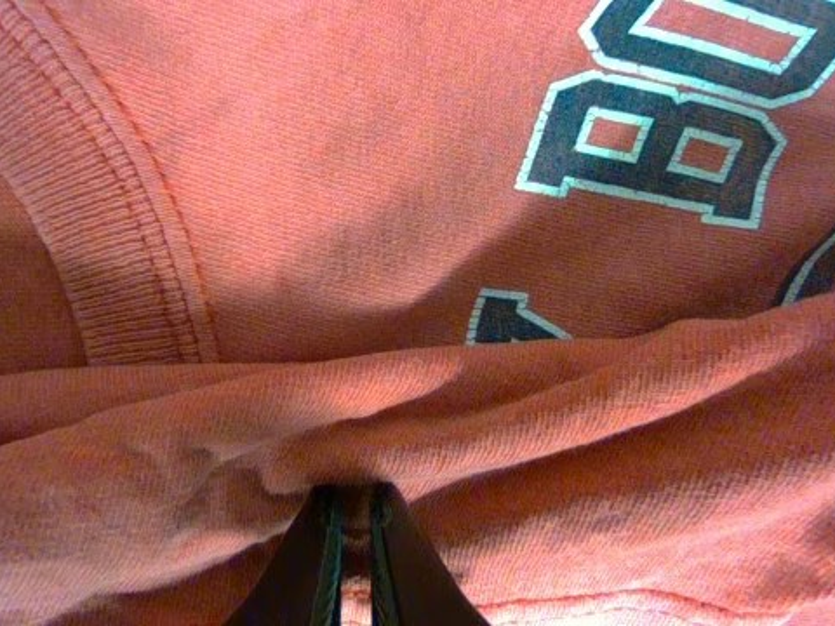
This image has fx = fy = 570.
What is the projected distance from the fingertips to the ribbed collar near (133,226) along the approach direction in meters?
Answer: 0.012 metres.
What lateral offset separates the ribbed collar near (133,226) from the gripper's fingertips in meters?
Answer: Left 0.033 metres.
